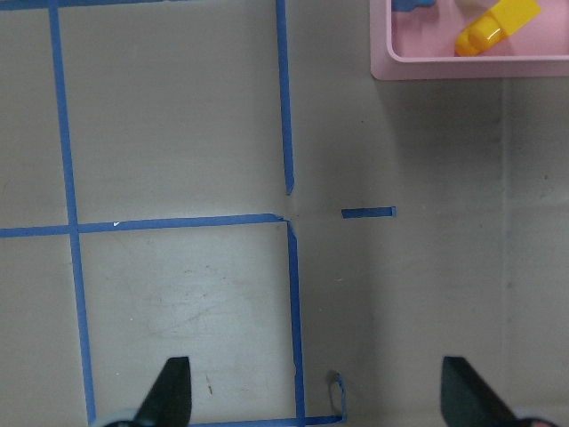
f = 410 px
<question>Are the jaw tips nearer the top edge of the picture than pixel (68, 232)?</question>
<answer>No.</answer>
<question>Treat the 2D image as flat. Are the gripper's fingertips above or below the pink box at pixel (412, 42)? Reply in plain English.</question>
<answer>In the 2D image, the gripper's fingertips are below the pink box at pixel (412, 42).</answer>
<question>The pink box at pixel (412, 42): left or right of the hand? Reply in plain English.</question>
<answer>right</answer>
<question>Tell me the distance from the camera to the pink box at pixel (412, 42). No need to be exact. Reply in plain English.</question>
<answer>Close to 44 centimetres.</answer>
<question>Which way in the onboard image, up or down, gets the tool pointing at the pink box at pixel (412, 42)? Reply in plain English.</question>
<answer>Go up to aim at the pink box at pixel (412, 42).</answer>
